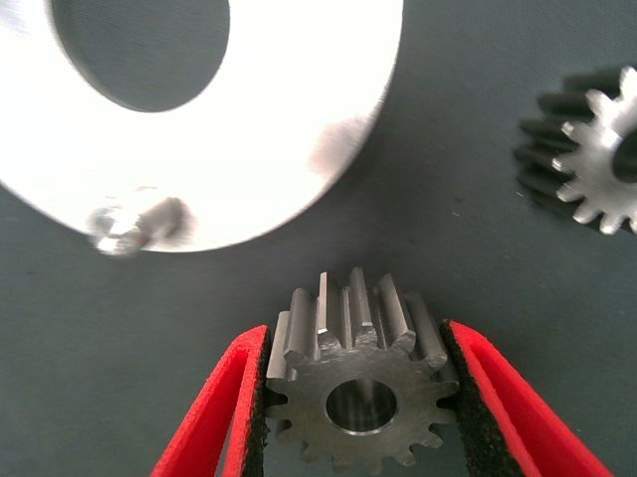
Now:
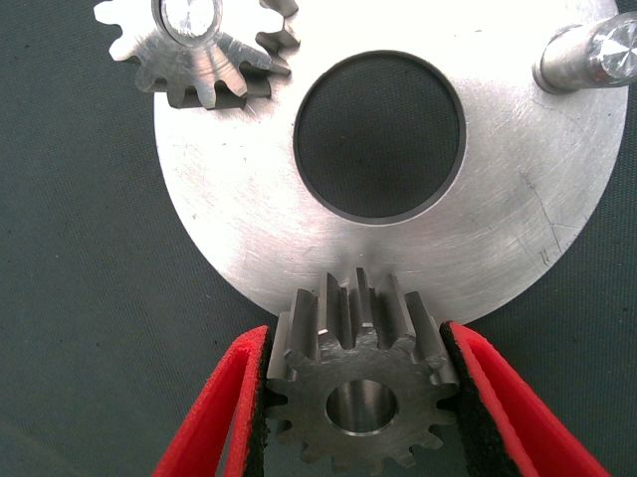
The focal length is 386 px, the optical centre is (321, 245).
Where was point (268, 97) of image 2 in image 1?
out of view
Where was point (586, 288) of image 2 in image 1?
[410, 176]
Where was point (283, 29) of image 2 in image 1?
out of view
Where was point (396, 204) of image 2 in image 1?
[186, 91]
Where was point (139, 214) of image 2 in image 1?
out of view
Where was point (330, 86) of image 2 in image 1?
out of view
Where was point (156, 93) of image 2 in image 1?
out of view
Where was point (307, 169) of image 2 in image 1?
[82, 57]
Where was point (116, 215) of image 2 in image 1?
out of view
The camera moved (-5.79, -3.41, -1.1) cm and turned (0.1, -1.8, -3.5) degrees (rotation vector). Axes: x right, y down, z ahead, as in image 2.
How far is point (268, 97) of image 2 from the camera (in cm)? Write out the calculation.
Match in image 1: out of view, so can't triangulate
Depth ≈ 11.1 cm
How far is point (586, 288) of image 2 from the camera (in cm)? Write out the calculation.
Match in image 1: (410, 176)
Lens distortion: small
Without the rotation = (410, 176) rotated by (-0.1, 1.8, 3.5) degrees = (427, 182)
Shift in x = 427 − 586 = -159 px
Pixels from centre = 427 − 321 = 106 px
Depth = (focal length × move right − pixels from centre × move ahead) ÷ shift = (386 × (-5.79) − 106 × (-1.1)) ÷ (-159) = (-2234.94 − (-116.6)) ÷ (-159) = -2118.34 ÷ (-159) = 13.3 cm
